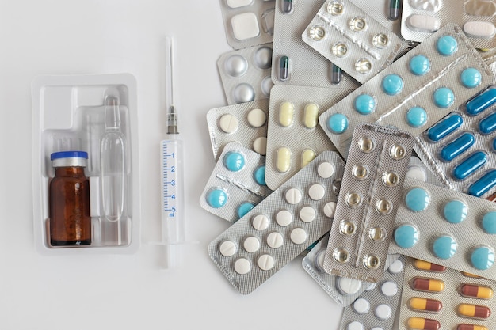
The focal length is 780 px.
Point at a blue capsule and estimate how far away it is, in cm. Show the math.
Pixel: (457, 146)
Edges: (441, 157), (473, 135)
Apparent span = sqrt((473 - 441)^2 + (157 - 135)^2) = 39 px
Physical span: about 2.2 cm
Depth = focal length * physical span / apparent span = 780 * 2.2 / 39 = 44.0 cm
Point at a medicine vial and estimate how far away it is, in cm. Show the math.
Pixel: (70, 200)
Edges: (69, 151), (70, 244)
Apparent span = sqrt((70 - 69)^2 + (244 - 151)^2) = 93 px
Physical span: about 5.5 cm
Depth = focal length * physical span / apparent span = 780 * 5.5 / 93 = 46.1 cm
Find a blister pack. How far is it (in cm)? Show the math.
Pixel: (412, 88)
Edges: (326, 132), (478, 55)
Apparent span = sqrt((478 - 326)^2 + (132 - 55)^2) = 170 px
Physical span: about 9.9 cm
Depth = focal length * physical span / apparent span = 780 * 9.9 / 170 = 45.4 cm
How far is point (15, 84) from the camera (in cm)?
48.0
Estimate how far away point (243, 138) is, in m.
0.470
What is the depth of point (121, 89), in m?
0.469
